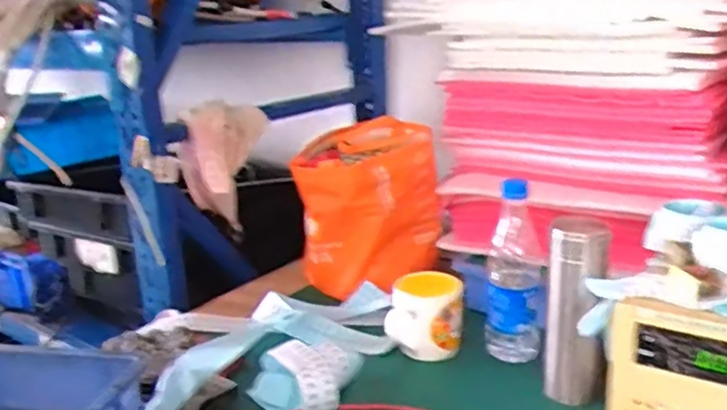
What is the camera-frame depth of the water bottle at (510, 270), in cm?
84.3
